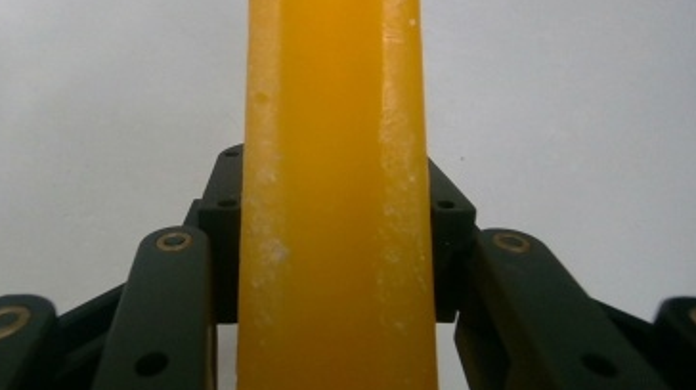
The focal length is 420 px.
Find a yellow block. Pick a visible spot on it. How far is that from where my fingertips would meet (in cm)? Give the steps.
Where the fingertips would meet: pixel (311, 169), depth ≈ 10.8 cm
Yellow block: pixel (335, 283), depth ≈ 7.2 cm
Forward = object depth − fingertip depth = 7.2 − 10.8 = -3.6 cm
Right of the fingertips ≈ 0.3 cm
Down from the fingertips ≈ 2.1 cm
Straight-line distance = √(forward² + right² + down²) = √((-3.6)² + 0.3² + 2.1²) = 4.2 cm
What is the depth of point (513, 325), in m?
0.061
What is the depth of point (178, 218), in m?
0.171
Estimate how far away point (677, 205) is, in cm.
20.3
